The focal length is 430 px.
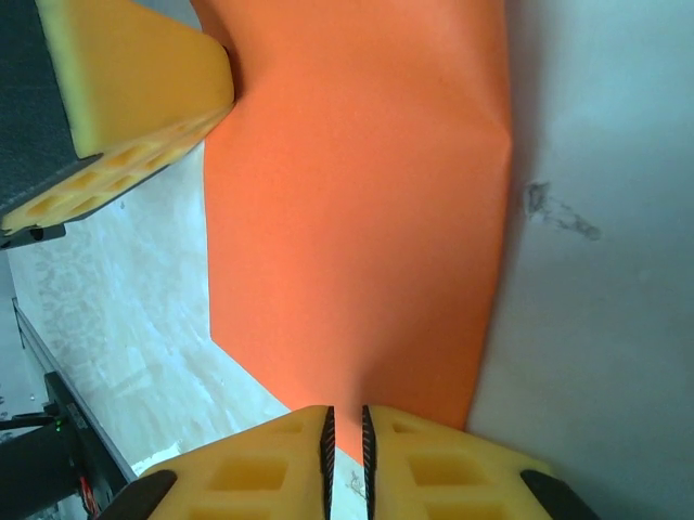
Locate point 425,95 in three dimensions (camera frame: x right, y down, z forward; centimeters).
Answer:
(1.3, -2.8, 7.0)

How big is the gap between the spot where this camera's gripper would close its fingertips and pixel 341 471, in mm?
24

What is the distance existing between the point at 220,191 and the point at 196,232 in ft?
0.081

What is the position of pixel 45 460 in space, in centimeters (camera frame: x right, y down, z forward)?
(-23.6, 15.3, 32.9)

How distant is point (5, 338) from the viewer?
57.5 centimetres

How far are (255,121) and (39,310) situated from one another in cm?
44.1

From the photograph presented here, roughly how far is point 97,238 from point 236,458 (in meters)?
0.200

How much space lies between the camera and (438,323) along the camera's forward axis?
7.8 cm

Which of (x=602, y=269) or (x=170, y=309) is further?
(x=170, y=309)

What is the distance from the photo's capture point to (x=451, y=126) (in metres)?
0.068

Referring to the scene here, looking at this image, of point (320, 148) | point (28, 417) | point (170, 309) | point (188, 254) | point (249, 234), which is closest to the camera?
point (320, 148)

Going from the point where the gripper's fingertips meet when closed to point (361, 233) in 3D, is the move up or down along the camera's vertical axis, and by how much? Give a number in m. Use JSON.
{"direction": "up", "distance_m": 0.042}

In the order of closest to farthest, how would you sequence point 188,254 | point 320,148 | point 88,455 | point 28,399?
point 320,148
point 188,254
point 88,455
point 28,399

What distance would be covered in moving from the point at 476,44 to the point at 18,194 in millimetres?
86

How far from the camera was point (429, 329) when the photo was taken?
0.260 ft

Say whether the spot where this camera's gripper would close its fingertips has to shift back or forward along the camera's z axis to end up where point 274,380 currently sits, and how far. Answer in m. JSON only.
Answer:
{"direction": "forward", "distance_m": 0.028}

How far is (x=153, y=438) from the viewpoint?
224 millimetres

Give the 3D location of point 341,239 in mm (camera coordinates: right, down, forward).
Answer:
(-1, -5, 91)

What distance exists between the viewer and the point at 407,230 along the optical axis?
79 millimetres

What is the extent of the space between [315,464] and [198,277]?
0.096 metres

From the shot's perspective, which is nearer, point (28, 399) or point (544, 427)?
point (544, 427)

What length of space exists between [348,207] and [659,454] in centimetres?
6.4

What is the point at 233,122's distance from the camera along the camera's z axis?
110 millimetres

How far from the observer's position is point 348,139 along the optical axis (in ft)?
0.276

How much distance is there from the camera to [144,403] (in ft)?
0.727

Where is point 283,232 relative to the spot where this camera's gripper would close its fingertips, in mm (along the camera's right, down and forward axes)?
(-16, -43, 12)

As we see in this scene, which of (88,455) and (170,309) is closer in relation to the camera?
(170,309)
